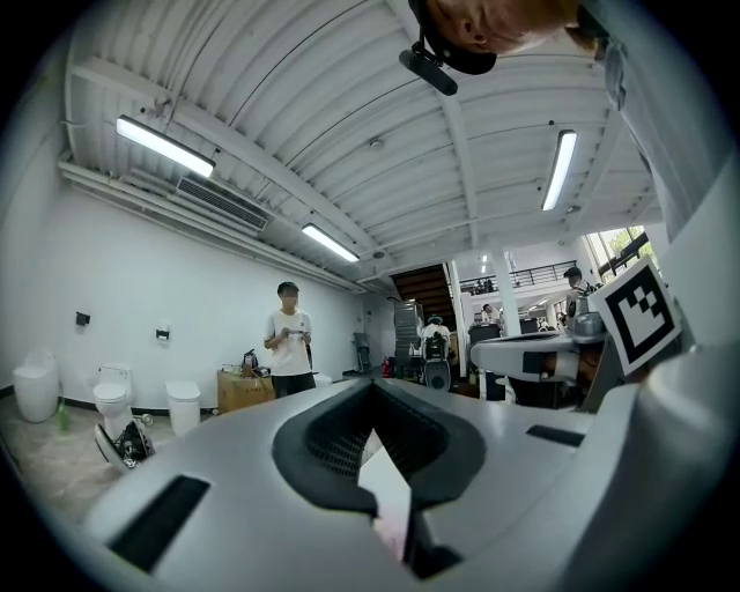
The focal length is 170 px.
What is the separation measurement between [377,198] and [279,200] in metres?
1.306

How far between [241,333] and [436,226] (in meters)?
3.564

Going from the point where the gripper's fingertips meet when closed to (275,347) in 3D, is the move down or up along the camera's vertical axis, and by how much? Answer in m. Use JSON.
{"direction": "down", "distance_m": 0.401}

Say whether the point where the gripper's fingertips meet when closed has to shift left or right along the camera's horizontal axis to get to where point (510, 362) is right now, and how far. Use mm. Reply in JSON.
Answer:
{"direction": "right", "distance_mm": 113}

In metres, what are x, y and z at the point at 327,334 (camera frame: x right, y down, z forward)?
(-0.985, 0.904, 3.927)

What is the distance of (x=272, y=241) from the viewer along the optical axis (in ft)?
9.394

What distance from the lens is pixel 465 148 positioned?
121.0cm

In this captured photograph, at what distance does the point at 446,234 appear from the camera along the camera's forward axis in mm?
2905

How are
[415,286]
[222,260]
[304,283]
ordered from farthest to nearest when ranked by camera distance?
[415,286] > [304,283] > [222,260]

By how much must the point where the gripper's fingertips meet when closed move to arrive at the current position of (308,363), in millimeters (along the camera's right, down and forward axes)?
(-585, 578, 1403)

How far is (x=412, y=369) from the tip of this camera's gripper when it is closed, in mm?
3475

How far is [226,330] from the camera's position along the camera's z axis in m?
2.133

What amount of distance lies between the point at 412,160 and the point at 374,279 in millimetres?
2985

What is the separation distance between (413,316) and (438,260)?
1.258m

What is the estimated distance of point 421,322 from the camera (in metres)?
3.714

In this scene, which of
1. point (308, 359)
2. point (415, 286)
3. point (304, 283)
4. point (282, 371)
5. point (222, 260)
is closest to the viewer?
point (282, 371)

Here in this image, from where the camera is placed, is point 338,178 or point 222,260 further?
point 222,260

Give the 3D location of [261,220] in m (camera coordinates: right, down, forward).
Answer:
(-1.490, -1.039, 2.073)

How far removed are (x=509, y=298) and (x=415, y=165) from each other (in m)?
2.503

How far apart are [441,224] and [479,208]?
652 millimetres

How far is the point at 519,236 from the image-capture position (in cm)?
257.7

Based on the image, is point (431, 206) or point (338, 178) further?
point (431, 206)

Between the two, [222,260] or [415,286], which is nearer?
[222,260]

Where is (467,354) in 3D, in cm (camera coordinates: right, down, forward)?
(181.8, 110.0, 294.2)

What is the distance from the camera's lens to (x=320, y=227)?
263.1cm

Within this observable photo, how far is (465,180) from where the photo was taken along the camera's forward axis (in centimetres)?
158.9

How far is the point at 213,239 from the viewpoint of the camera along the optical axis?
6.729 ft
